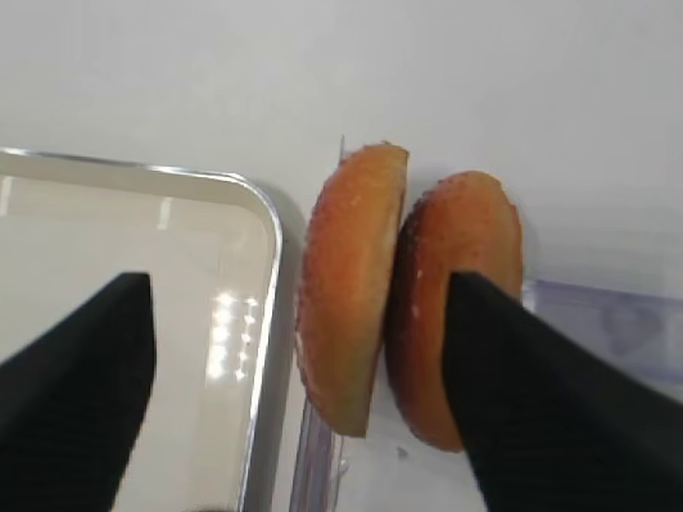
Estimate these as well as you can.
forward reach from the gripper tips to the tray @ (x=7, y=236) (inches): 6.9
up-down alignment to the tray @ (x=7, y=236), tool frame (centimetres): down 7.0
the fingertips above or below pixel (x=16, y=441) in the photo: above
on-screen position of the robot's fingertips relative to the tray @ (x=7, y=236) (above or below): below
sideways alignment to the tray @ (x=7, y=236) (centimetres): left 14.3
